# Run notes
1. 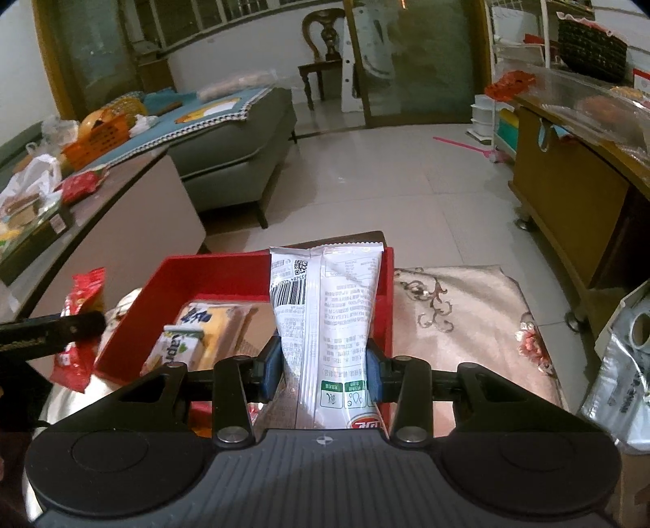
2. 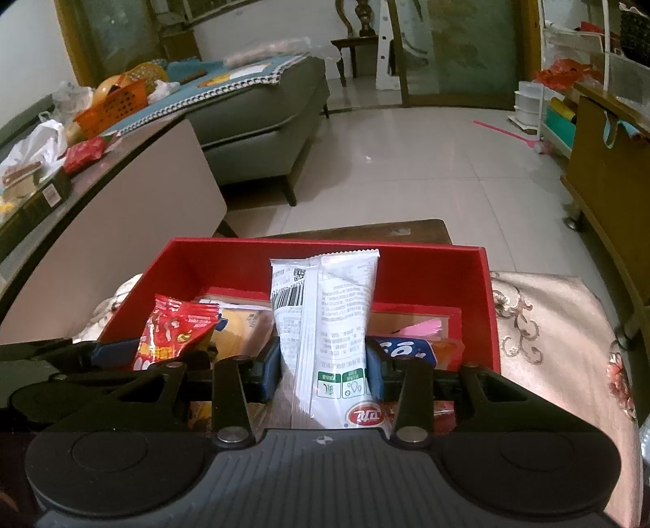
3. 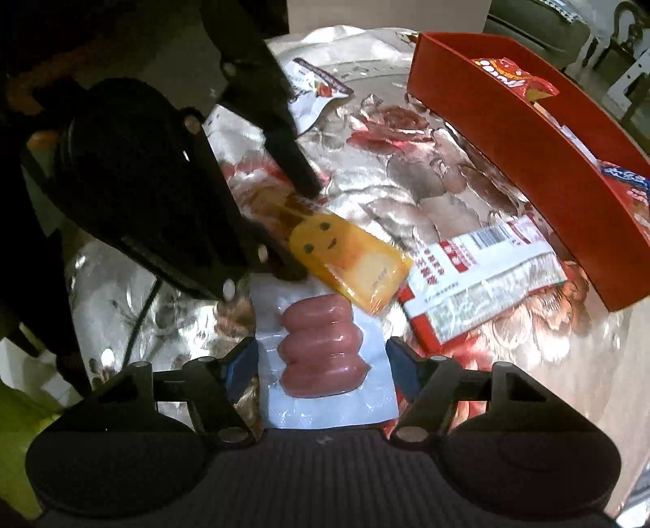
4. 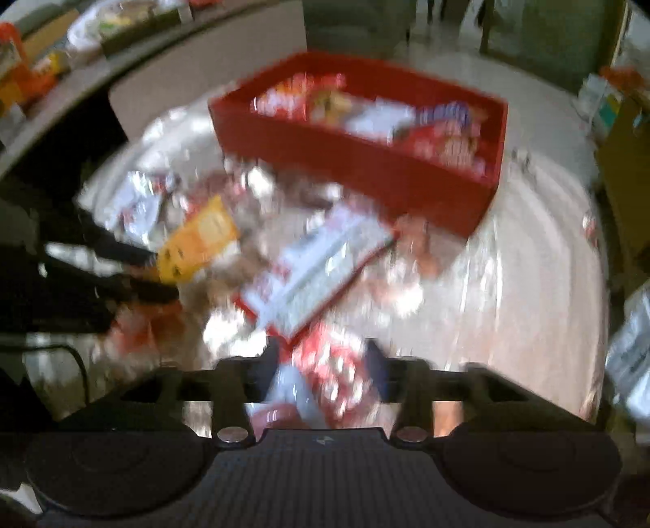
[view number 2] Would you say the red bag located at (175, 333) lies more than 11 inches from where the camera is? No.
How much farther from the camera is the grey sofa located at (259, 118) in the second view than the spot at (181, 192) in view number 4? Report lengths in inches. 15 inches.
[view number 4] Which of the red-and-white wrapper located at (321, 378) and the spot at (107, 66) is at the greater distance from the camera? The spot at (107, 66).
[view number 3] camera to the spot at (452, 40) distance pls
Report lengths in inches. Approx. 8 inches.
